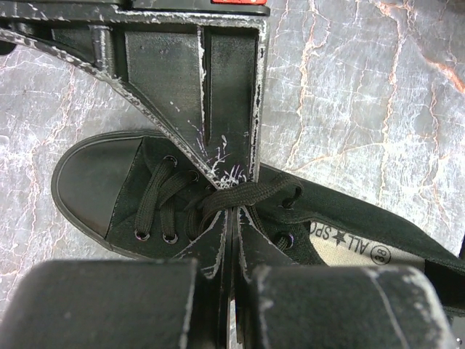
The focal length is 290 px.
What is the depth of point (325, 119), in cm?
22.2
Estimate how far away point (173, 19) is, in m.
0.093
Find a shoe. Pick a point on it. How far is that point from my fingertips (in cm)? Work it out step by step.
Where the fingertips would meet: pixel (233, 211), depth ≈ 14.9 cm
Shoe: pixel (126, 187), depth ≈ 16.8 cm
Forward = object depth − fingertip depth = 16.8 − 14.9 = 1.9 cm
Right of the fingertips ≈ -6.3 cm
Down from the fingertips ≈ -1.2 cm
Total distance = √(forward² + right² + down²) = √(1.9² + (-6.3)² + (-1.2)²) = 6.7 cm
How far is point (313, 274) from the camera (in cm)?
3.3
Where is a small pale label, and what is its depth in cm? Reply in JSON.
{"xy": [339, 247], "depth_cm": 18.8}
